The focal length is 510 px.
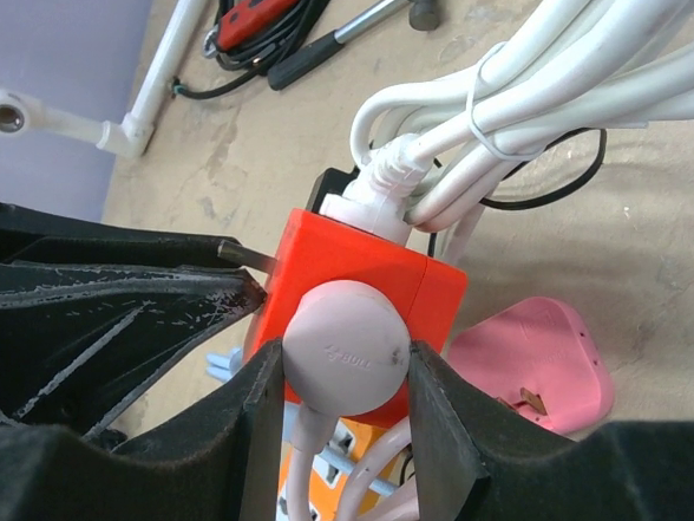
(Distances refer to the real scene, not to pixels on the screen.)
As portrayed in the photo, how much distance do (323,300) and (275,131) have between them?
0.308 metres

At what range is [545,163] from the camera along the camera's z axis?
0.246 meters

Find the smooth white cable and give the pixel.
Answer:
(554, 82)

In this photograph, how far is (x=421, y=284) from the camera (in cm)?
16.6

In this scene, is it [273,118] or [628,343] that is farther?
[273,118]

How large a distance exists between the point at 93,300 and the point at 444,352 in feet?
0.551

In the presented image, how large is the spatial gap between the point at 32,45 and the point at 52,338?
634 millimetres

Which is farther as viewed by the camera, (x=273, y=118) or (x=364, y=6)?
(x=273, y=118)

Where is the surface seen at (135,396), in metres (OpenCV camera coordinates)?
(-0.070, 0.045, 0.169)

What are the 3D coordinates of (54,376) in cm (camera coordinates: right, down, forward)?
(-8.9, 3.5, 15.6)

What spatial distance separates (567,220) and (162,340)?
0.590 ft

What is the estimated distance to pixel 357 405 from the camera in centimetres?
14.0

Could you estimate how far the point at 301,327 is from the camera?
0.137 metres

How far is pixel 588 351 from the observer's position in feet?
0.680

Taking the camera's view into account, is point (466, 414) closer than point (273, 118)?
Yes

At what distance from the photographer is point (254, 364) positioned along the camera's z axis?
122 millimetres

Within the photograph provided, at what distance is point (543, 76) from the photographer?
119 millimetres

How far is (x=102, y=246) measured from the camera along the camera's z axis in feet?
0.541
